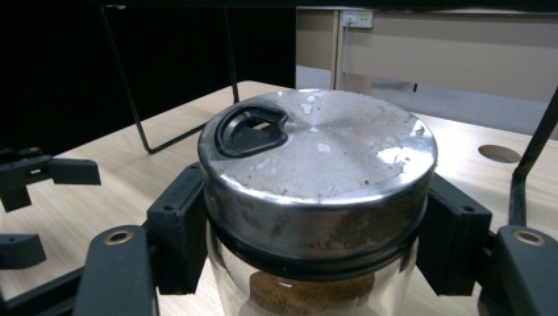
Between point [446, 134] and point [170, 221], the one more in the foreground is point [170, 221].
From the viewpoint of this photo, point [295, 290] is 6 centimeters away.
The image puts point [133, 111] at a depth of 41 centimeters.
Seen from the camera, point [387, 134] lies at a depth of 7 centimeters.
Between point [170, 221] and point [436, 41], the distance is 166 centimeters.
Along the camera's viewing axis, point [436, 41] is 140 centimeters out.
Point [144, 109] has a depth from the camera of 131 centimeters.
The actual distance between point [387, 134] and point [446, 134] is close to 45 centimeters.
